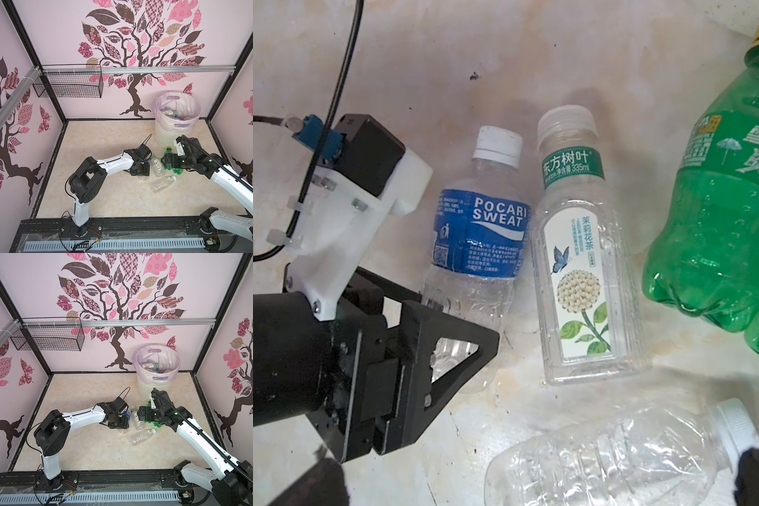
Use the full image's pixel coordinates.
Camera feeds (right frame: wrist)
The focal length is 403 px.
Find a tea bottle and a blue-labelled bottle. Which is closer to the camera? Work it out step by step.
Tea bottle: pixel (582, 276), depth: about 22.1 cm
Blue-labelled bottle: pixel (479, 233), depth: about 24.4 cm
Comparison: 22.1 < 24.4
Closer to the camera: tea bottle
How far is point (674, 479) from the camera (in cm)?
23.1
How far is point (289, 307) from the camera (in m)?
0.19
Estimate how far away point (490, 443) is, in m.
0.30
